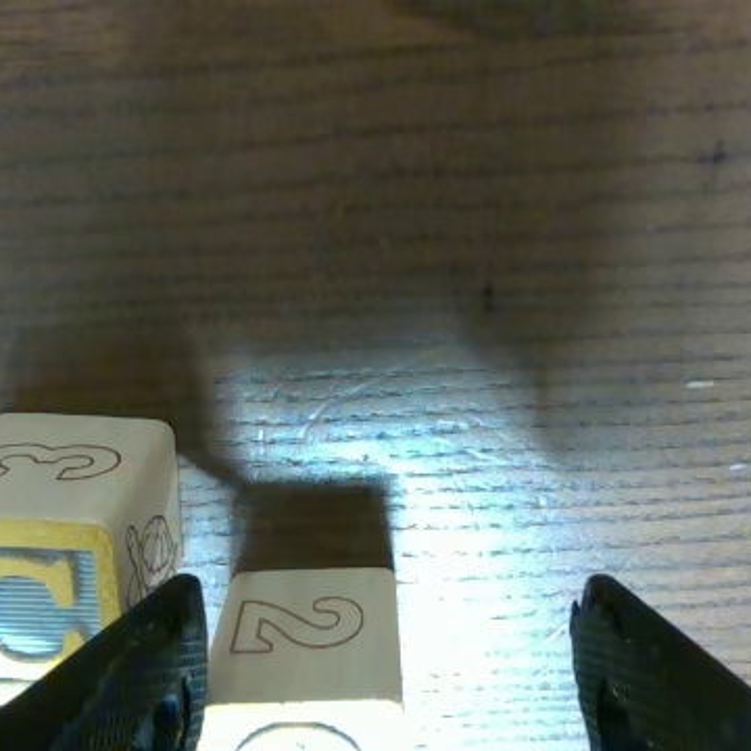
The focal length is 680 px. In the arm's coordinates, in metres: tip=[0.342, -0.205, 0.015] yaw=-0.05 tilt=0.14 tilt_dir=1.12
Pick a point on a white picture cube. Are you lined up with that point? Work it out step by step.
White picture cube: at (303, 660)
Where the gripper would land: (372, 526)
Error right in the picture ≈ -0.011 m
Error up in the picture ≈ -0.010 m
Picture right, in the arm's axes = (cos(yaw), sin(yaw)) = (cos(-0.05), sin(-0.05)) = (0.999, -0.050)
Picture up, in the arm's axes = (-sin(yaw), cos(yaw)) = (0.050, 0.999)
Move = error right * picture right + error up * picture up = -0.011 * (0.999, -0.050) + (-0.010) * (0.050, 0.999) = (-0.011, -0.009) m
New position = tip + move = (0.342, -0.205) + (-0.011, -0.009) = (0.331, -0.214) m
Distance to move = sqrt((-0.011)^2 + (-0.009)^2) = 0.014 m
Lined up (within 0.02 m)? 0.014 < 0.02, so yes
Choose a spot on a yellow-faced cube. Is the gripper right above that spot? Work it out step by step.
Yellow-faced cube: at (26, 541)
Where the gripper would land: (372, 526)
Error right in the picture ≈ -0.043 m
Error up in the picture ≈ 0.017 m (measured parallel to the ground, though from here the point appears below the landing spot)
Picture right, in the arm's axes = (cos(yaw), sin(yaw)) = (cos(-0.05), sin(-0.05)) = (0.999, -0.050)
Picture up, in the arm's axes = (-sin(yaw), cos(yaw)) = (0.050, 0.999)
Move = error right * picture right + error up * picture up = -0.043 * (0.999, -0.050) + 0.017 * (0.050, 0.999) = (-0.042, 0.019) m
New position = tip + move = (0.342, -0.205) + (-0.042, 0.019) = (0.300, -0.186) m
Distance to move = sqrt((-0.042)^2 + 0.019^2) = 0.046 m
Lined up (within 0.02 m)? 0.046 >= 0.02, so no
